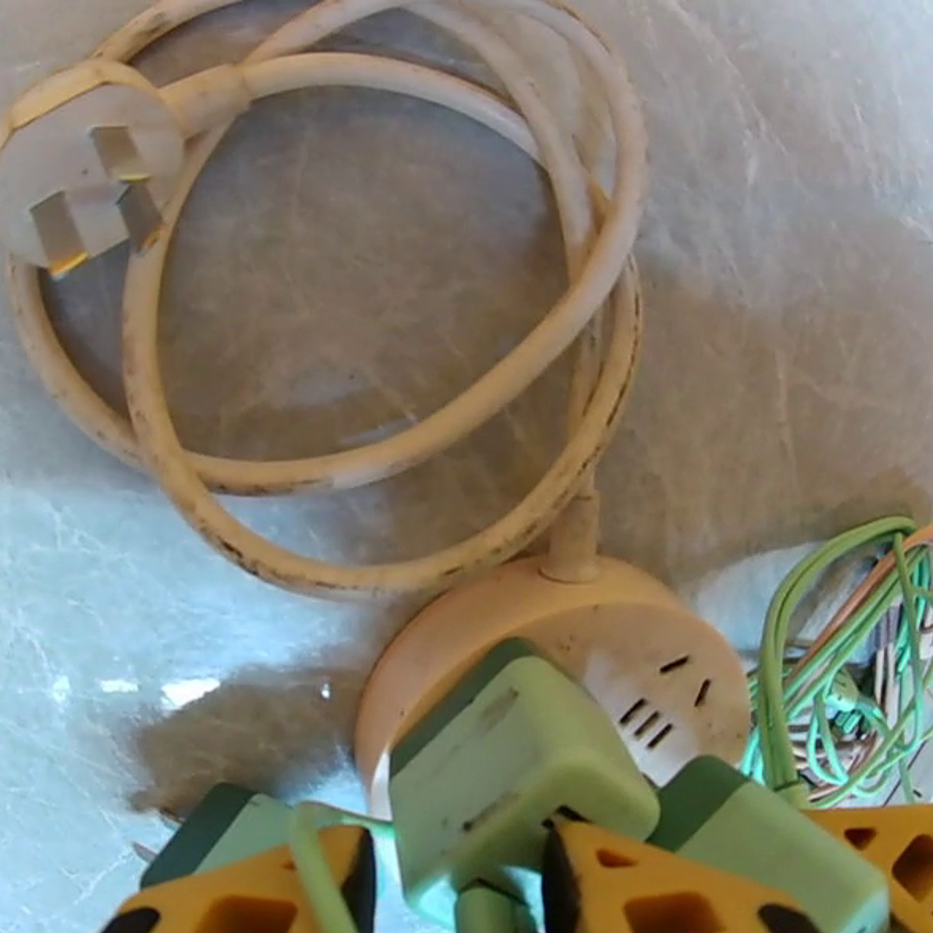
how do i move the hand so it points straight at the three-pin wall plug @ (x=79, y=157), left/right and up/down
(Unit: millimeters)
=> left: 59, up: 96
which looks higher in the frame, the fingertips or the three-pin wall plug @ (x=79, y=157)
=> the three-pin wall plug @ (x=79, y=157)
